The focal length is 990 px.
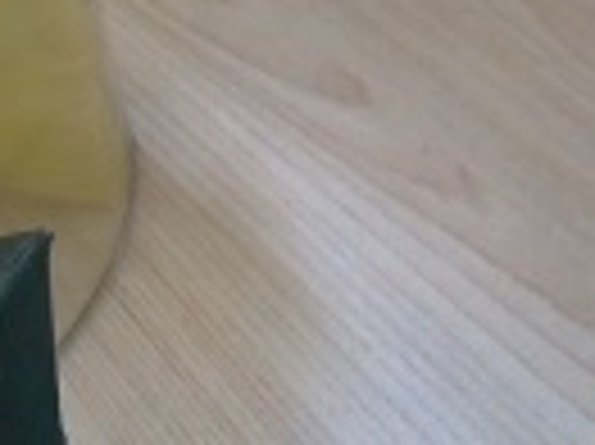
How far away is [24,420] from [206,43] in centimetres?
17.1

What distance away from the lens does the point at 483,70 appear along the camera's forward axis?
0.237 meters

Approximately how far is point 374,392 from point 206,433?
1.33 inches

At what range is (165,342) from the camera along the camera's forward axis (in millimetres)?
204

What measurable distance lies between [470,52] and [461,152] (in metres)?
0.030

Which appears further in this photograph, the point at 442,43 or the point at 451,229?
the point at 442,43

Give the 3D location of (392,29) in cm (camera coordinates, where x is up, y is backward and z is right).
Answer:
(4.8, -24.6, 2.4)

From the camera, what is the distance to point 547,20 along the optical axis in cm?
24.4

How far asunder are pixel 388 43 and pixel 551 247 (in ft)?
0.224

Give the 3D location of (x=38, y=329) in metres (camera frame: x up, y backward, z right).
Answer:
(-0.010, -0.095, -0.025)

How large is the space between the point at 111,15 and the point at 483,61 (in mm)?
96

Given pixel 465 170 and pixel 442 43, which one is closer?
pixel 465 170

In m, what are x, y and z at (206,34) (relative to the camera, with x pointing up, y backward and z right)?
(0.048, -0.251, -0.023)

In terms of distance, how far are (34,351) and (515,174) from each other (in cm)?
14.7

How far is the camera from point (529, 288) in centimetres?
20.4

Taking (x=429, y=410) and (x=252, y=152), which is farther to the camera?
(x=252, y=152)

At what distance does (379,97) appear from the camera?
0.235 metres

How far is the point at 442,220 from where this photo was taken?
0.705 ft

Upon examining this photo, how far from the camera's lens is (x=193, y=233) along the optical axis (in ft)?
0.717

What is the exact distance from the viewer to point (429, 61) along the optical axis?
9.44 inches

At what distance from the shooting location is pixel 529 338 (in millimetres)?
198

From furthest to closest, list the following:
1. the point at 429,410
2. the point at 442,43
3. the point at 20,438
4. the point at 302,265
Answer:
the point at 442,43 → the point at 302,265 → the point at 429,410 → the point at 20,438

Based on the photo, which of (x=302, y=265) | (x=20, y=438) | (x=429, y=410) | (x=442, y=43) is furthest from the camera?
(x=442, y=43)
